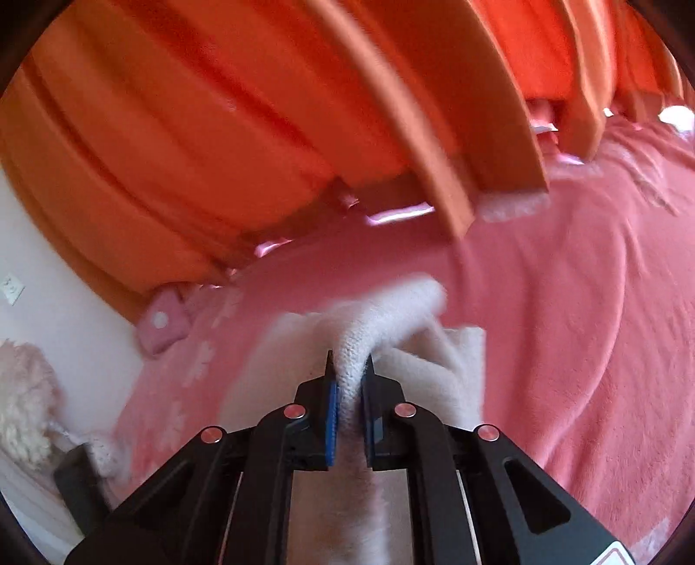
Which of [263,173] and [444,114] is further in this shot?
[263,173]

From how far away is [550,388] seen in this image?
14.2 centimetres

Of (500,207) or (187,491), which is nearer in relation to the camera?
(187,491)

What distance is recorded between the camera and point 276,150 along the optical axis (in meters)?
0.403

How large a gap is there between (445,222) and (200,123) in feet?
1.454

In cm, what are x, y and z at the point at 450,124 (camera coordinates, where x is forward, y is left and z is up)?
(29.3, -14.0, 23.4)

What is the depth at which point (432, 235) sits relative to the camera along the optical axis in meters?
0.341

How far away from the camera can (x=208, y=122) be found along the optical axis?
351mm

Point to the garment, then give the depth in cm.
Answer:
(391, 322), 13.1 cm

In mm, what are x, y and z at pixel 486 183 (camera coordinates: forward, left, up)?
(335, -205, 166)

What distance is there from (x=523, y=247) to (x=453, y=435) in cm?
25.3

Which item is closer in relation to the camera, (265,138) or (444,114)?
(444,114)

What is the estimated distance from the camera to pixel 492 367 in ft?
0.615

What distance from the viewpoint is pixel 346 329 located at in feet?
0.382

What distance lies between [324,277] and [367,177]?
173mm

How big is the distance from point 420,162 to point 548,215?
0.175 metres

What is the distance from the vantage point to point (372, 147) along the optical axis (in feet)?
1.152

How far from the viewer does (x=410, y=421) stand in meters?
0.073

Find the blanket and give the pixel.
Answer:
(565, 304)
